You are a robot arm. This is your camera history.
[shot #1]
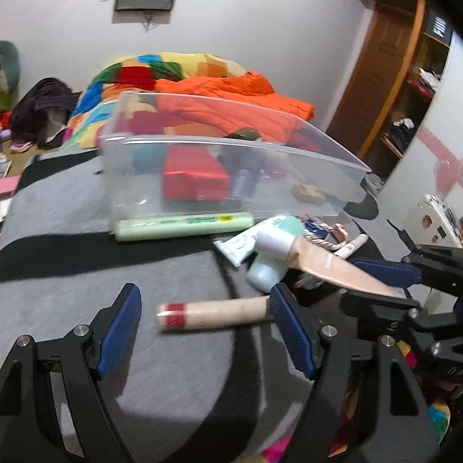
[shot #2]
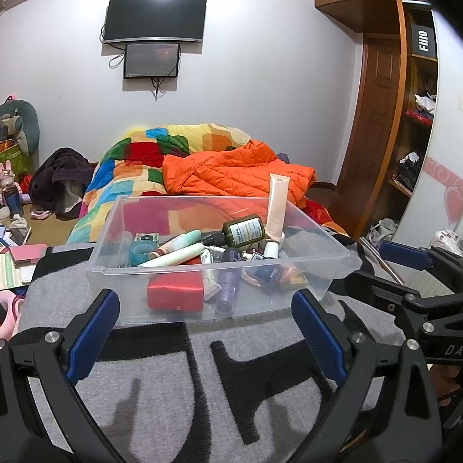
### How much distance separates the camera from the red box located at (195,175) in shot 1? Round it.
15 cm

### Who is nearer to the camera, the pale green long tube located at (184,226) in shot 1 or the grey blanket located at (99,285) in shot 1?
the grey blanket

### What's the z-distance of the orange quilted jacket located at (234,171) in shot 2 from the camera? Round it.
65 cm

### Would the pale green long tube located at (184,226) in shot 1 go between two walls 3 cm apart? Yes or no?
yes

